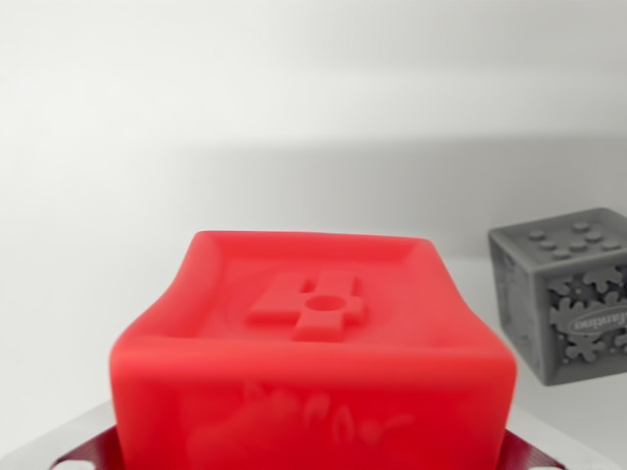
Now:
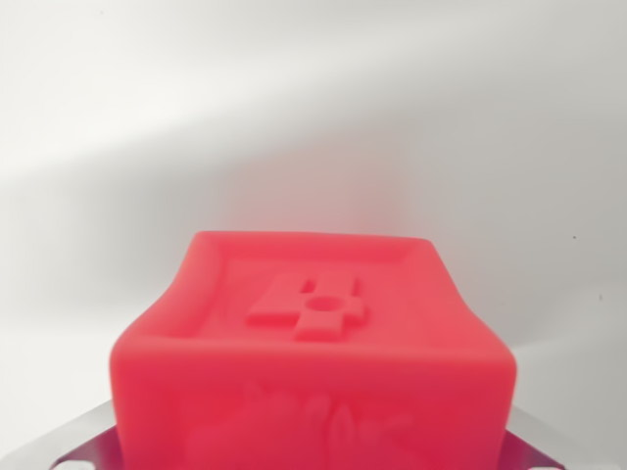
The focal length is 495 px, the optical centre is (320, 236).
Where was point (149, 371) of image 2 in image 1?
moved
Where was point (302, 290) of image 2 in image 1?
moved
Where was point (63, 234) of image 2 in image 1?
out of view
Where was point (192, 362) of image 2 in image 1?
moved
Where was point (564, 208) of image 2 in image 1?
[175, 122]
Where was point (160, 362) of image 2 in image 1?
moved
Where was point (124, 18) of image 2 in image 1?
out of view
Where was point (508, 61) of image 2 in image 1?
[151, 25]
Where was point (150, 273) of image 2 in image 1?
out of view
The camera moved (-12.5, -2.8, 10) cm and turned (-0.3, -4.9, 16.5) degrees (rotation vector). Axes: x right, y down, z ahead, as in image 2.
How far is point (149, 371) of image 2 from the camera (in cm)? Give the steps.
Same point in image 1: it moved, so can't triangulate
Estimated depth ≈ 7.2 cm
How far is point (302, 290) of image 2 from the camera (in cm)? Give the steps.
Same point in image 1: it moved, so can't triangulate
Estimated depth ≈ 9.2 cm
